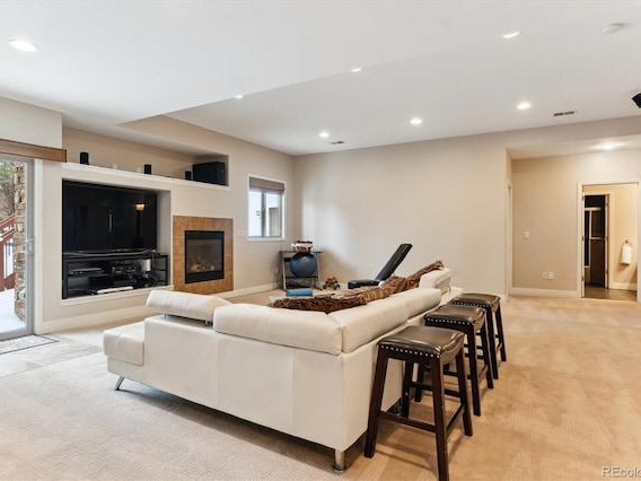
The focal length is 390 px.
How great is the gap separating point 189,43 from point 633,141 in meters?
6.51

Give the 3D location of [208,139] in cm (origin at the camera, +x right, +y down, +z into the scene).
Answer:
(-184, -165, 635)

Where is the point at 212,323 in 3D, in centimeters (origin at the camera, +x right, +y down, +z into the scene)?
(-64, 49, 232)

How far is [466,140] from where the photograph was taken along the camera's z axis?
663 centimetres

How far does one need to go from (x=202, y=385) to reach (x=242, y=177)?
5258mm

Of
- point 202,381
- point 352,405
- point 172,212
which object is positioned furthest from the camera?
point 172,212

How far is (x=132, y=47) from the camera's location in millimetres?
2932

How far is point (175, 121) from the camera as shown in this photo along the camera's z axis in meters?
5.79

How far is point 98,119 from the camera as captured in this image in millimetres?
4738

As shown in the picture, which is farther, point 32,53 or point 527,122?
point 527,122

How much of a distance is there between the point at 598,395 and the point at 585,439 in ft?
2.57

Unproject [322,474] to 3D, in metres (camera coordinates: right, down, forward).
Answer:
(0.01, 1.09, 1.81)

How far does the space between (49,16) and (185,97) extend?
1.56 metres

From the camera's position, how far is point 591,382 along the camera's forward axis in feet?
9.85

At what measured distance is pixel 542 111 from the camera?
533 centimetres

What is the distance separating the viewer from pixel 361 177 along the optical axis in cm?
766

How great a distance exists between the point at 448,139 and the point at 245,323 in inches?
229

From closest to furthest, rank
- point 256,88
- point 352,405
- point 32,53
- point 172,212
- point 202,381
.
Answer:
point 352,405 → point 202,381 → point 32,53 → point 256,88 → point 172,212

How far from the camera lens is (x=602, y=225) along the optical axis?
8.31m

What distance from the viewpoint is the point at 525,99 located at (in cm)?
487

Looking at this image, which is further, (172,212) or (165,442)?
(172,212)

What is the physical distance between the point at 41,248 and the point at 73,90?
181cm

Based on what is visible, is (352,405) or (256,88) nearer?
(352,405)
